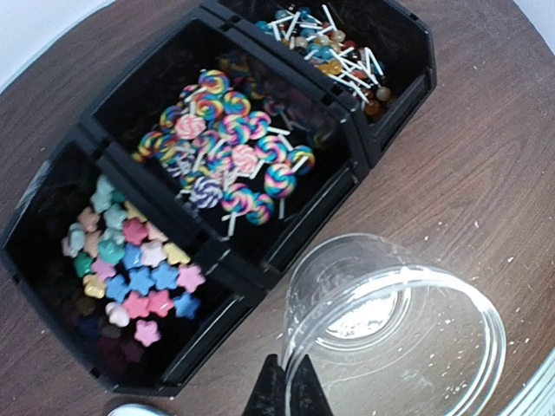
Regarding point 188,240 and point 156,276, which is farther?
point 156,276

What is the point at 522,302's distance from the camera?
0.26 metres

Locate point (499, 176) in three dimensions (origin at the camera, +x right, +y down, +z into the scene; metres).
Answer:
(0.242, -0.045, 0.266)

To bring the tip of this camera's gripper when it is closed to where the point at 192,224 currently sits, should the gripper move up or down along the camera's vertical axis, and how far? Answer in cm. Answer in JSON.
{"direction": "up", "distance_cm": 4.8}

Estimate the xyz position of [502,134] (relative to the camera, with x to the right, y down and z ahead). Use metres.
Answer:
(0.258, -0.097, 0.271)

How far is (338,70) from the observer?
23.7 centimetres

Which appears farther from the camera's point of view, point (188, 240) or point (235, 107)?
point (235, 107)

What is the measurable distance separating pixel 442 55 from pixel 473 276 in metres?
0.25

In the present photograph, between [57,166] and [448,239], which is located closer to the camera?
[57,166]

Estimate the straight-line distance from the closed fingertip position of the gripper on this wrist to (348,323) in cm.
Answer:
6.7

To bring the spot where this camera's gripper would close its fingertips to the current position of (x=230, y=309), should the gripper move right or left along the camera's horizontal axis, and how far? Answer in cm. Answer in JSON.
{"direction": "left", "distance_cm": 3.9}

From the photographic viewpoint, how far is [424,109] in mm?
263

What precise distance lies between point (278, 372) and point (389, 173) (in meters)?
0.22

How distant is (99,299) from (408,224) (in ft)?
0.93

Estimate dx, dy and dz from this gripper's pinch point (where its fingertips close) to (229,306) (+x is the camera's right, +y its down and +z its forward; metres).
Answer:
(-0.039, 0.009, 0.098)

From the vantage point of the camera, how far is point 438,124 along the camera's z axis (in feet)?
0.86

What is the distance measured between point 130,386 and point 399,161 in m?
0.29

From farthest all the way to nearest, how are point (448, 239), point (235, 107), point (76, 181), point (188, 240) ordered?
point (448, 239) > point (235, 107) > point (76, 181) > point (188, 240)

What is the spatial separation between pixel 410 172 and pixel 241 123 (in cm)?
16.0

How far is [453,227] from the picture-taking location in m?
0.26

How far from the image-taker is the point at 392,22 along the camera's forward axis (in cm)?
20.1

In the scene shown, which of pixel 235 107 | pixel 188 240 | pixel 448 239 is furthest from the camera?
pixel 448 239

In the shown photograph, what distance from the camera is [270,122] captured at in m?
0.24

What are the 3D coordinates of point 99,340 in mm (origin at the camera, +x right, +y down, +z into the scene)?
(-138, 92, 174)

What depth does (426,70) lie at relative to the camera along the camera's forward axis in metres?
0.22

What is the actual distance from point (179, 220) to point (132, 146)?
116mm

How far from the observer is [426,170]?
0.26 m
